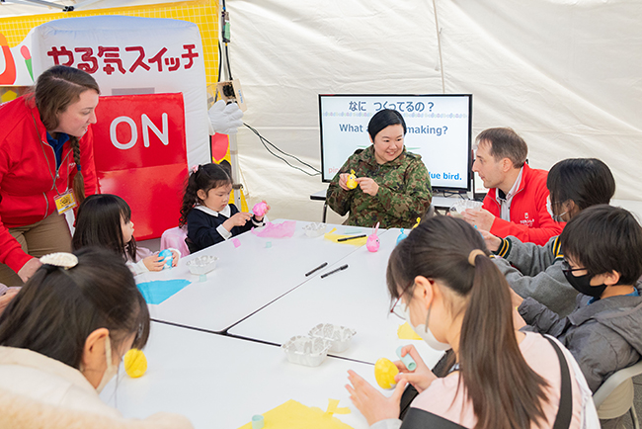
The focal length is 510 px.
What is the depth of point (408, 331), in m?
1.527
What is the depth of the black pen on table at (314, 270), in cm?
212.6
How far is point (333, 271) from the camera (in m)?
2.093
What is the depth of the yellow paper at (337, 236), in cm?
258.2
